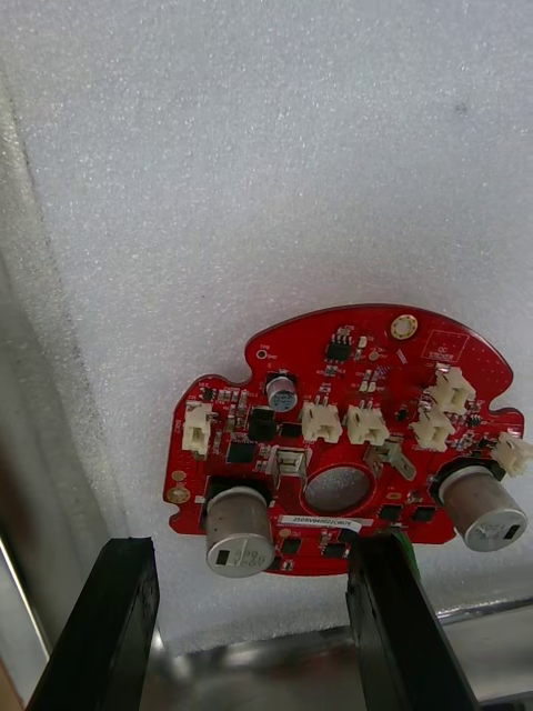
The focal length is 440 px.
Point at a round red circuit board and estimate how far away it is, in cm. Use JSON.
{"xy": [396, 371], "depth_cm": 9.9}
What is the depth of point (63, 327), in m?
0.102
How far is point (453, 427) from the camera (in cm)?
10.9
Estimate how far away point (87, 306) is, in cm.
10.1
